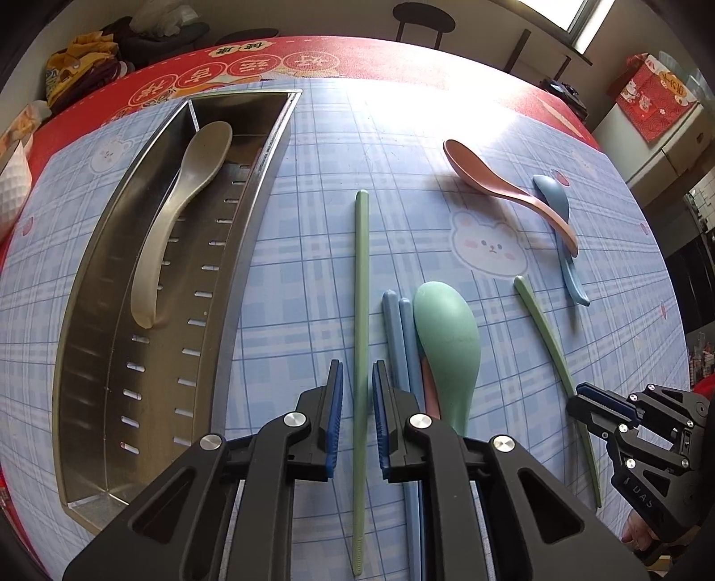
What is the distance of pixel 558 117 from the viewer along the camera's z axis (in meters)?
0.330

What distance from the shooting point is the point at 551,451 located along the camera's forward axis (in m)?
0.127

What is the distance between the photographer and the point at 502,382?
14.0 centimetres

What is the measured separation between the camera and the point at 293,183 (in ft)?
0.549

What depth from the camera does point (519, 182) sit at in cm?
20.9

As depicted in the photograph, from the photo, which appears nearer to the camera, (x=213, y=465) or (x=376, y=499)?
(x=213, y=465)

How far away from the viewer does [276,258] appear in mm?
147

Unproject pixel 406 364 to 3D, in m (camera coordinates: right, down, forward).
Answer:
(0.025, 0.033, 0.131)

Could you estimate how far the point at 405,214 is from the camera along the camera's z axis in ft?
0.558

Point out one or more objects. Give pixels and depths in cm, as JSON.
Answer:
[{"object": "tray", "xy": [250, 214], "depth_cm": 11.0}]

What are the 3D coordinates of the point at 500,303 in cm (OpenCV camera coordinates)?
(9.3, 0.4, 15.8)

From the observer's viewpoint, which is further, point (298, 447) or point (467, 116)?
point (467, 116)

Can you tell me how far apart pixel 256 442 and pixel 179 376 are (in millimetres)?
79

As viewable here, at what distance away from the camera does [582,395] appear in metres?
0.129

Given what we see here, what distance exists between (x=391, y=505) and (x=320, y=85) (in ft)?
1.140

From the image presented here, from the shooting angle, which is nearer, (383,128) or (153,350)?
(153,350)

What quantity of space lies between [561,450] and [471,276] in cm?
14.2

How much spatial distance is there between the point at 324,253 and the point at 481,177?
13.7cm
